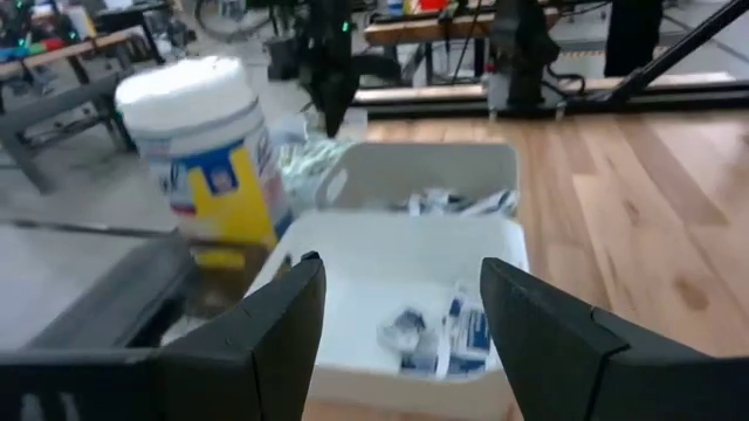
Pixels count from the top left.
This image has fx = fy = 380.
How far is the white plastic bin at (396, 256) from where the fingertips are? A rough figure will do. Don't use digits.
twenty-five centimetres

